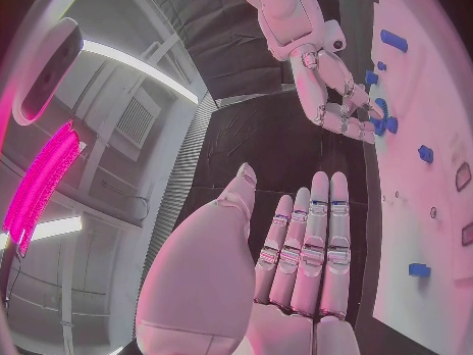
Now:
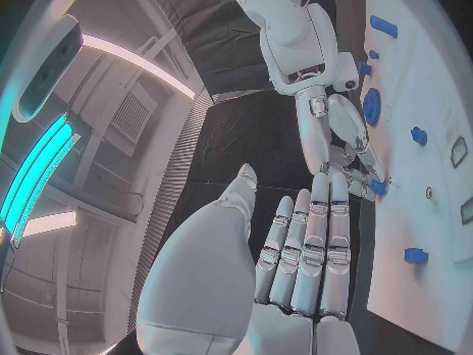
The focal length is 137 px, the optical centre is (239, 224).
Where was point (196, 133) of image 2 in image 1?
[200, 137]
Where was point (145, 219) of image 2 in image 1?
[150, 224]
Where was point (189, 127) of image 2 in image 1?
[193, 131]
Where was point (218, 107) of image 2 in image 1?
[222, 112]
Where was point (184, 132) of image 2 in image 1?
[188, 136]
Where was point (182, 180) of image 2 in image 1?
[187, 184]
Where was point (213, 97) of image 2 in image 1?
[217, 101]
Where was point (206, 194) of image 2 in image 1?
[211, 199]
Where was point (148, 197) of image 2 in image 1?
[153, 201]
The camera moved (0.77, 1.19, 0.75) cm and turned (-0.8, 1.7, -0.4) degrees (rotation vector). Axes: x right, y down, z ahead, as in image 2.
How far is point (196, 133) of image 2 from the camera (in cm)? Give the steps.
Same point in image 1: (200, 137)
Lens distortion: too large to triangulate
Depth by eye ≈ 135.3 cm
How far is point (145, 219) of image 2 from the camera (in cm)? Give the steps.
Same point in image 1: (150, 224)
Lens distortion: too large to triangulate
Depth by eye ≈ 133.6 cm
